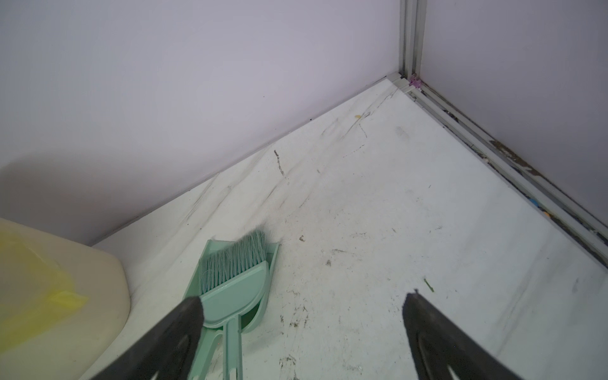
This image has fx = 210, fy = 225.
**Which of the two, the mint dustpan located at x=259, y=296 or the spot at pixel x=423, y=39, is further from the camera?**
the spot at pixel x=423, y=39

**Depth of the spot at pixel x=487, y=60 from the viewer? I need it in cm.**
31.2 cm

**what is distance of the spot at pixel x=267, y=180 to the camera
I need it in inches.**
16.8 in

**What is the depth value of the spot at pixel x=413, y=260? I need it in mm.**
274 mm

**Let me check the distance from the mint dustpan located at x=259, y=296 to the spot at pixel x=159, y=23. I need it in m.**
0.381 m

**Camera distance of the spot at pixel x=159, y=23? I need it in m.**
0.301 m

